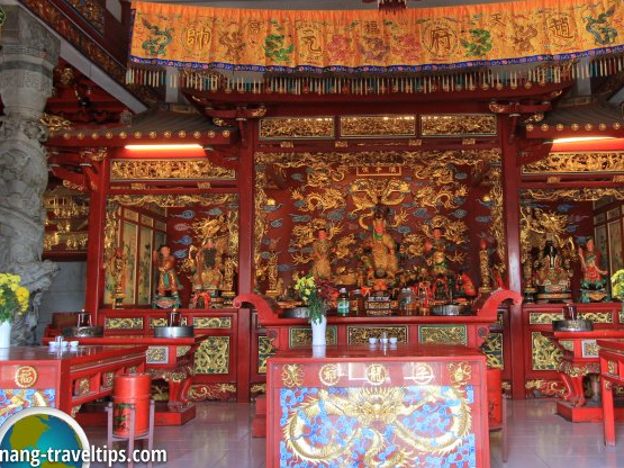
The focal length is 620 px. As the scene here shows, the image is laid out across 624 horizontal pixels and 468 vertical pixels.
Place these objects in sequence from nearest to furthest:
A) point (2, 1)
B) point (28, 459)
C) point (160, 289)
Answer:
1. point (28, 459)
2. point (2, 1)
3. point (160, 289)

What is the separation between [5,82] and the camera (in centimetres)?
591

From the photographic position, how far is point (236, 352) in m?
7.05

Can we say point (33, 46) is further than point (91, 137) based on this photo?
No

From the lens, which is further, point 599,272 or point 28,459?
point 599,272

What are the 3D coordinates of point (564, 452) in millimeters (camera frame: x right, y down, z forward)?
(1769, 1531, 4247)

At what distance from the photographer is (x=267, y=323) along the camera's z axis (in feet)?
18.7

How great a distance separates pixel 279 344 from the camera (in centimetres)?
590

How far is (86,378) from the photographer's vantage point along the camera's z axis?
397 cm

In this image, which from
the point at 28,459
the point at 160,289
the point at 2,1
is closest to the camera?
the point at 28,459

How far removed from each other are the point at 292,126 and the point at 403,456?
469cm

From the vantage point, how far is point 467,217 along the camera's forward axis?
872cm

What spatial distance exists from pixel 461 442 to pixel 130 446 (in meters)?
2.06

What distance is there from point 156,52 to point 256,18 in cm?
109

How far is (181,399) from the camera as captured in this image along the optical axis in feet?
19.4

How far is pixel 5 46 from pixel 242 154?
8.47 ft

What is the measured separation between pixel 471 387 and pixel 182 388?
11.0ft

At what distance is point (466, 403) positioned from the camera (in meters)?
3.38

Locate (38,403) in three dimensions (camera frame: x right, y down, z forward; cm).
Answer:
(-150, 93, 359)

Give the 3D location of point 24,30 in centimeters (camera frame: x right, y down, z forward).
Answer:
(-255, -181, 574)

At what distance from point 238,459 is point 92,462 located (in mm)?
962

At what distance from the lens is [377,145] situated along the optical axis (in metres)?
7.20

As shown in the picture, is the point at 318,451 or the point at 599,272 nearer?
the point at 318,451
